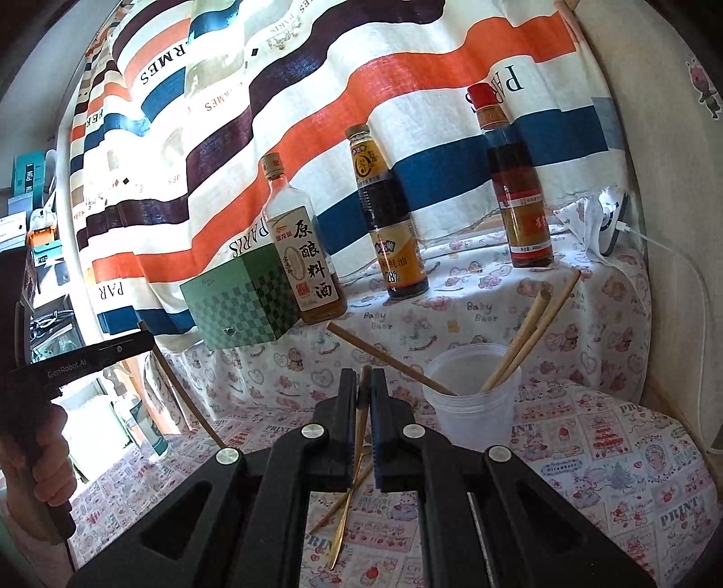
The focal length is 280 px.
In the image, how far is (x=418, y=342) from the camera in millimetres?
347

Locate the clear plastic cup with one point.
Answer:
(472, 398)

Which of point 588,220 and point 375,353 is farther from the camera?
point 588,220

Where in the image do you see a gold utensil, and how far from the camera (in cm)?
[345,519], 21.8 cm

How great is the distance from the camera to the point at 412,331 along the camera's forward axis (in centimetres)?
34.5

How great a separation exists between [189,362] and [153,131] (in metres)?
0.53

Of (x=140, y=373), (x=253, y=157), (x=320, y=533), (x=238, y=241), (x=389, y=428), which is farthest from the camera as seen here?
(x=140, y=373)

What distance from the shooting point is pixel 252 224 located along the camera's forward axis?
0.48m

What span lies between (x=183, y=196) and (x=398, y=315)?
531 millimetres

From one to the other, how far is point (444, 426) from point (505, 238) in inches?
11.97

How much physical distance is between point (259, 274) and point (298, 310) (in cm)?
9.8

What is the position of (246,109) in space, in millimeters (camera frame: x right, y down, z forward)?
(-207, -353, 376)

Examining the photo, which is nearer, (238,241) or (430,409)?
(430,409)

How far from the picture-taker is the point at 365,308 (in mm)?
388

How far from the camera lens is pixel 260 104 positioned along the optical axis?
333 mm

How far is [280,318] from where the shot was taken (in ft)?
1.33

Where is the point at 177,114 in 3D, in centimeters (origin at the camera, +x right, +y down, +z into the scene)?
(-37.9, -39.0, 37.2)

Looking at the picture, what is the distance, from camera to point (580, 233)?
0.30 meters

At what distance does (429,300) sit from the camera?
333 mm
